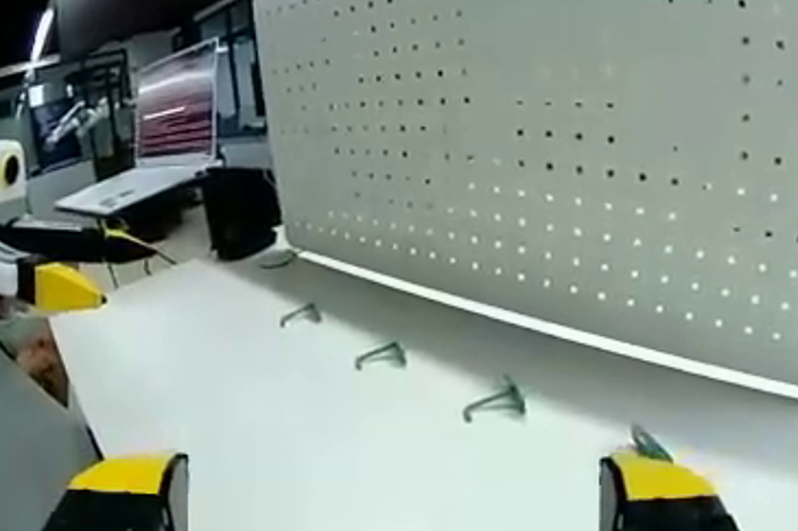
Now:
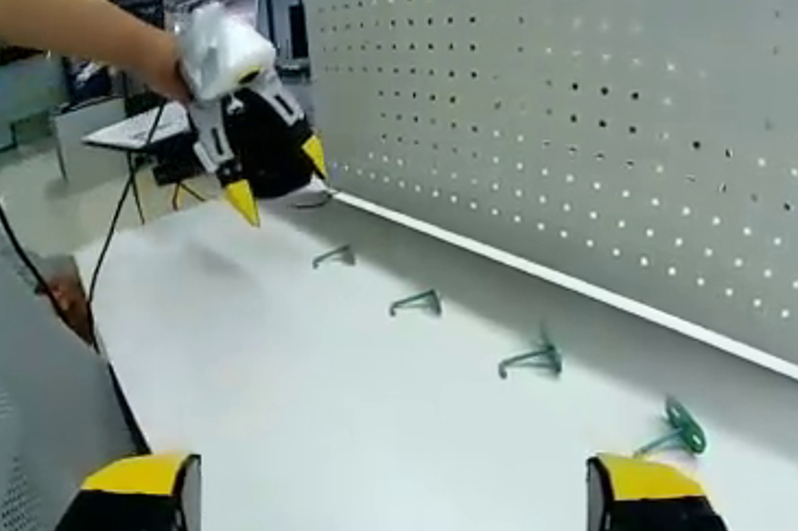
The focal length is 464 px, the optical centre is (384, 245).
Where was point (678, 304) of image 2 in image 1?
[639, 333]
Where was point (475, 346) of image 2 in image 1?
[441, 393]
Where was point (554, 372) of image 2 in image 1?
[518, 412]
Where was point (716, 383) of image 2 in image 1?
[682, 405]
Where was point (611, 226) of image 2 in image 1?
[566, 264]
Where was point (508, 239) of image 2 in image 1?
[469, 286]
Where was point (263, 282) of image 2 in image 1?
[233, 343]
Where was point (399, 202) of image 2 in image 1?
[361, 257]
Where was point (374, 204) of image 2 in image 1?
[338, 261]
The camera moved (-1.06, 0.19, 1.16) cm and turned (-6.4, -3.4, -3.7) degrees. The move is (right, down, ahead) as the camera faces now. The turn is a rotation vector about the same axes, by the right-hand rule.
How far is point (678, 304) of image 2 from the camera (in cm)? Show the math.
Match in image 1: (639, 333)
Lens distortion: too large to triangulate
Depth by eye ≈ 31.9 cm
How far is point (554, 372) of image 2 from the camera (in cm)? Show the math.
Match in image 1: (518, 412)
Lens distortion: too large to triangulate
Depth by eye ≈ 30.3 cm
